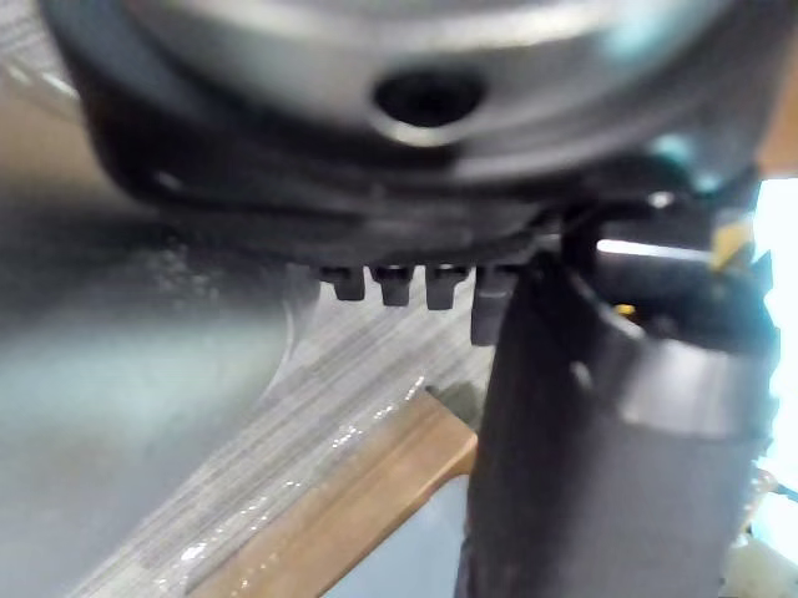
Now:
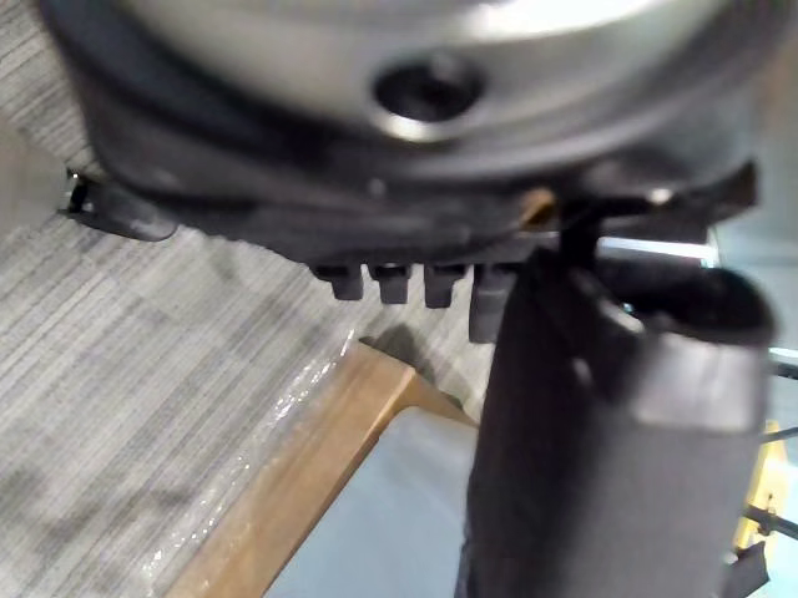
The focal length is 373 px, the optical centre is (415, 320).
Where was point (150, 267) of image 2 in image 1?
hidden
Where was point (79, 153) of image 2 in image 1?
hidden
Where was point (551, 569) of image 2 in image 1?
on the gripper
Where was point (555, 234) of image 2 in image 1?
on the gripper
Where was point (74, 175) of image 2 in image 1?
hidden
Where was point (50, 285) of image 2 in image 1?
hidden
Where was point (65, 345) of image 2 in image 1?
hidden
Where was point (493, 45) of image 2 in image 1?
moved
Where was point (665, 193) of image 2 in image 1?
moved
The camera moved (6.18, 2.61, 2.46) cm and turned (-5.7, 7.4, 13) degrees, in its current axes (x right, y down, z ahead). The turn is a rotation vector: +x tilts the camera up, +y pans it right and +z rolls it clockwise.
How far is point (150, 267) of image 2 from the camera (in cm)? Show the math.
Same point in image 1: hidden, so can't triangulate
Depth by eye ≈ 56.6 cm
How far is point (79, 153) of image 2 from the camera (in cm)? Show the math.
Same point in image 1: hidden, so can't triangulate
Depth by eye ≈ 49.9 cm
